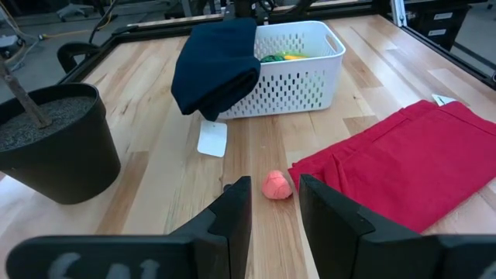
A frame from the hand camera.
(1) The small white tag at pixel [212, 140] and the red cloth: which of them is farther from the lens?
Solution: small white tag
(2) What's the grasp width for the small white tag at pixel [212, 140]? In meters, please. A rough figure will do.
Solution: 0.03
